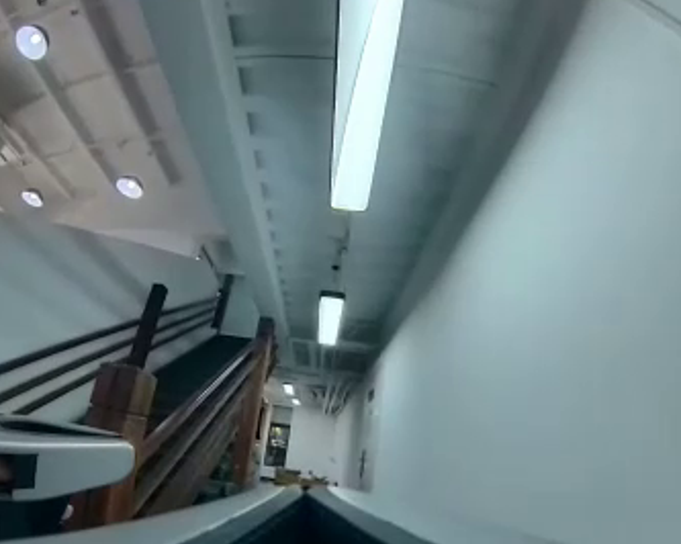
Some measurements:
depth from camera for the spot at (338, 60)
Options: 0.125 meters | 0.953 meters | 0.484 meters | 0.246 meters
0.953 meters

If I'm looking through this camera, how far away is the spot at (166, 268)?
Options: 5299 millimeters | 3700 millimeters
3700 millimeters

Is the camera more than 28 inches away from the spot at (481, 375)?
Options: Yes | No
Yes

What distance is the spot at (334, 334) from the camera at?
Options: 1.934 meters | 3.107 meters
3.107 meters

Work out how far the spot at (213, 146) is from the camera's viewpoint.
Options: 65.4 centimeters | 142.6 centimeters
142.6 centimeters

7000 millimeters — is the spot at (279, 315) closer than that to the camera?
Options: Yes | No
Yes

